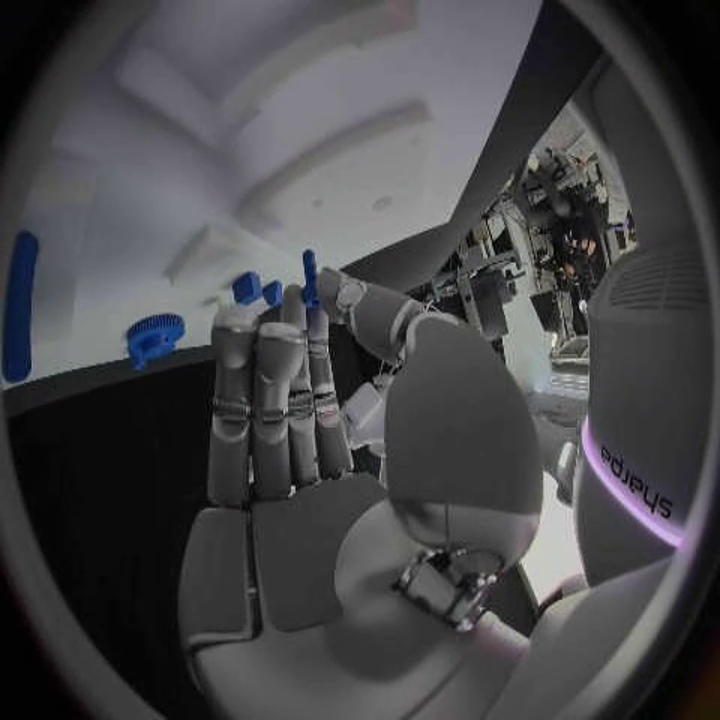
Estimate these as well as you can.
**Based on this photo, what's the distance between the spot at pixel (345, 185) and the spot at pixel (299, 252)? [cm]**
7.2 cm

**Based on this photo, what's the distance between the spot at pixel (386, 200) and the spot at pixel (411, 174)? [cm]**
2.6 cm

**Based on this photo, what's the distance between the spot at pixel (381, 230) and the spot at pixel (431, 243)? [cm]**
14.3 cm

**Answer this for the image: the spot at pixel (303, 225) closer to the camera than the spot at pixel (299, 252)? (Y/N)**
Y

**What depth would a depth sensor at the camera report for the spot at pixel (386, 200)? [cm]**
13.4 cm

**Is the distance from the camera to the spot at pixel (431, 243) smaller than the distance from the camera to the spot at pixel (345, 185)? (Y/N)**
N

